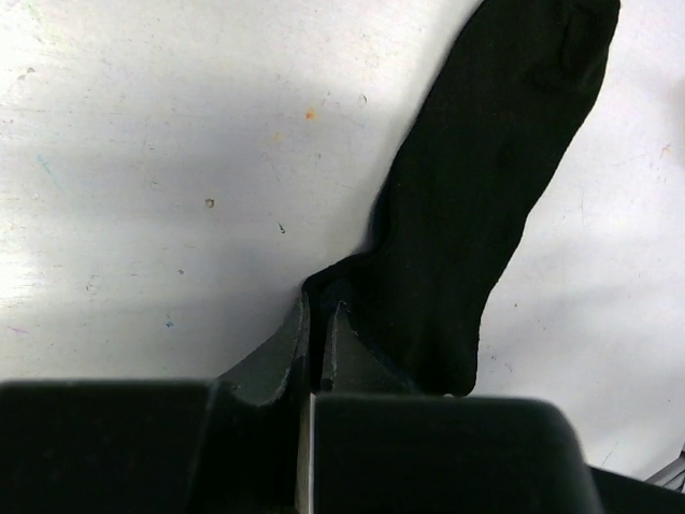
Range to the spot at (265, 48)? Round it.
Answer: about 5 inches
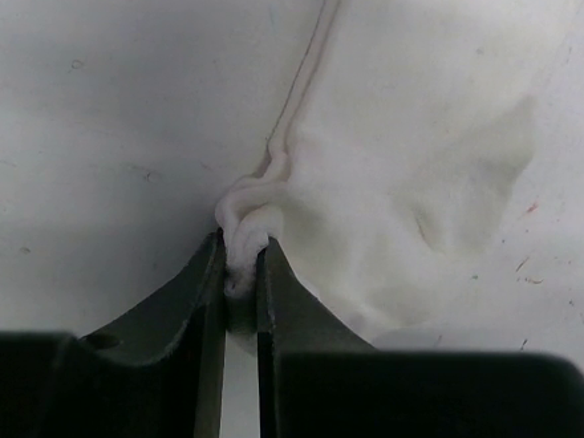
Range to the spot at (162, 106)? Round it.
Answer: about 5 inches
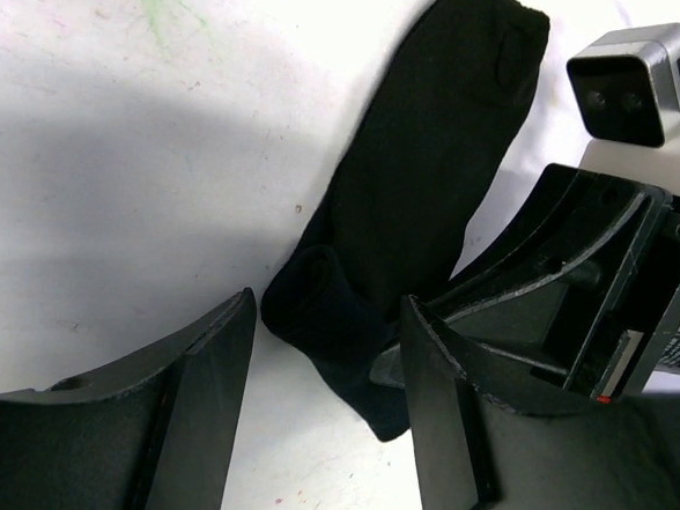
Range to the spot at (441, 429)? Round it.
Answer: about 3 inches
